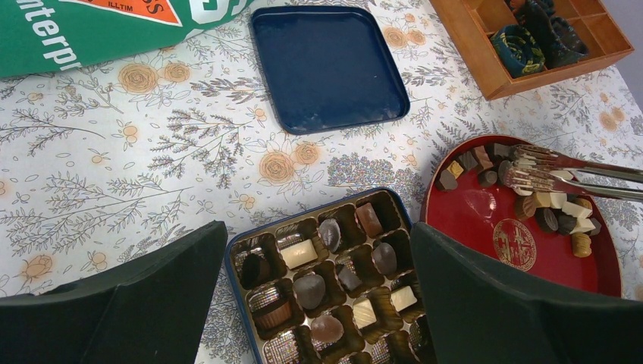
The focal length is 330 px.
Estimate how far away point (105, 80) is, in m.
0.347
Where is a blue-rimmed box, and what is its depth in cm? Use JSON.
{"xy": [393, 337], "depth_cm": 32.9}
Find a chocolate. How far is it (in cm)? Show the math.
Location: (308, 286)
Opposite edges: (309, 275), (309, 309)
Size in pixels = 309 - 275 = 34 px
Actual size ≈ 3.1 cm
Distance = focal length * actual size / size in pixels = 330 * 3.1 / 34 = 30.1 cm
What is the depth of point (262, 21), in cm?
43.0
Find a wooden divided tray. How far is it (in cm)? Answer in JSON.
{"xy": [474, 18], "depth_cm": 48.6}
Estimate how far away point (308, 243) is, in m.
0.330
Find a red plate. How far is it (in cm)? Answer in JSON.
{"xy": [469, 211], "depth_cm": 42.4}
